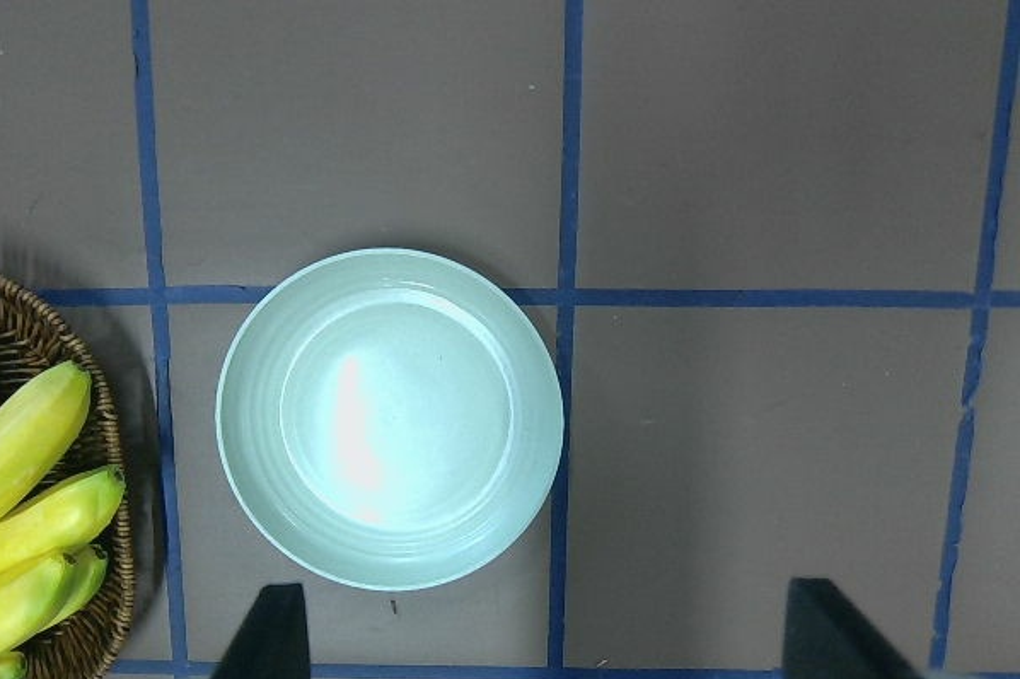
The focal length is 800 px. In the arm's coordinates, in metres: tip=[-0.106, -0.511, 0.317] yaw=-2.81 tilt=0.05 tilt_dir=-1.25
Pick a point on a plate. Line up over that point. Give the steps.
Plate: pixel (389, 393)
Spot straight below the gripper: (519, 392)
Offset right in the picture ≈ -0.075 m
Offset up in the picture ≈ -0.001 m
Picture right, in the arm's axes = (cos(yaw), sin(yaw)) = (cos(-2.81), sin(-2.81)) = (-0.946, -0.326)
Picture up, in the arm's axes = (-sin(yaw), cos(yaw)) = (0.326, -0.946)
Move = offset right × picture right + offset up × picture up = -0.075 × (-0.946, -0.326) + (-0.001) × (0.326, -0.946) = (0.071, 0.025) m
Target = tip + move = (-0.106, -0.511) + (0.071, 0.025) = (-0.035, -0.486) m
Distance to move = √(0.071² + 0.025²) = 0.075 m
Lined up before the move (within 0.02 m)? 0.075 ≥ 0.02, so no
